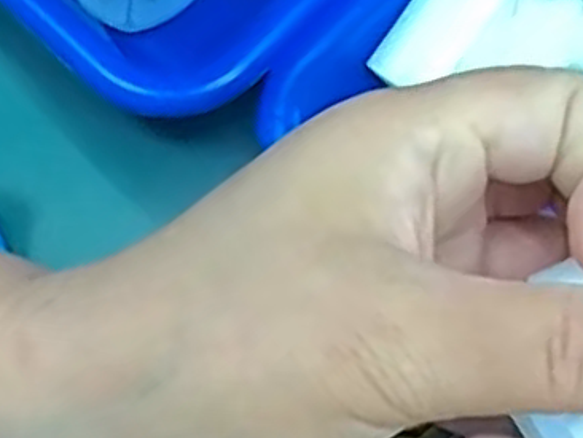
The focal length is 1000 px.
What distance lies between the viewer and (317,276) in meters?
0.169

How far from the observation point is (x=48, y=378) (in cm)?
18.2

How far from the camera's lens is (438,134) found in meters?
0.186

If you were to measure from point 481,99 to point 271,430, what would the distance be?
0.242 feet

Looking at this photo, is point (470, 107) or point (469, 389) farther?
point (470, 107)

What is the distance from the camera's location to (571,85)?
19.4cm

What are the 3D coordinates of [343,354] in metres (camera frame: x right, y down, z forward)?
(0.008, 0.022, 0.163)

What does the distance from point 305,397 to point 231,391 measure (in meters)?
0.013

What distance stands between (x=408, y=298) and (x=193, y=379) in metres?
0.039

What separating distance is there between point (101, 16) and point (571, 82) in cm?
14.6

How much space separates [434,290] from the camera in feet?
0.551

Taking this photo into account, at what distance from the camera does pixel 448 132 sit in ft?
0.611

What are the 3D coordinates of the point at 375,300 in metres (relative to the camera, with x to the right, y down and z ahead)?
(0.014, 0.014, 0.167)

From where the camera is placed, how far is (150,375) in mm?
173

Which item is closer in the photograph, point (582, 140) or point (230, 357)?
point (230, 357)

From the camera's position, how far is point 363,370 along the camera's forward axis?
0.163m

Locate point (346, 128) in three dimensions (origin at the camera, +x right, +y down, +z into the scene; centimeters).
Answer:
(1.0, -1.7, 18.6)

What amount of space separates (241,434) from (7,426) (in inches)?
1.81

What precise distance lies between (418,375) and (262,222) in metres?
0.039

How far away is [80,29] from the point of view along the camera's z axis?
0.282 meters

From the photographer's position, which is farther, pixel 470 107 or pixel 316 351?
pixel 470 107
